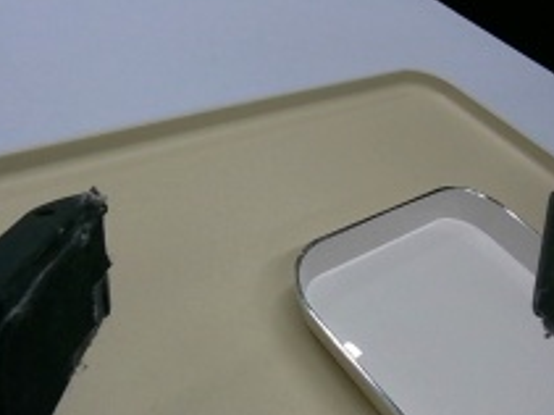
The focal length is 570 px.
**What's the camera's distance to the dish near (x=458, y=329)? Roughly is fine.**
Somewhere near 27 cm.

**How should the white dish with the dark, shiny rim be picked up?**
Grasp it gently by the rim.

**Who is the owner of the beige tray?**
The photo does not show who owns the tray, so I cannot tell.

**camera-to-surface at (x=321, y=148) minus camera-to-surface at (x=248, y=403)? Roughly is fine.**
About 13 cm.

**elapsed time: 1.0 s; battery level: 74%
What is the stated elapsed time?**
1.0 s

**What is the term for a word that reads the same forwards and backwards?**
A palindrome.

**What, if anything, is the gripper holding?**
The gripper does not appear to be holding anything.

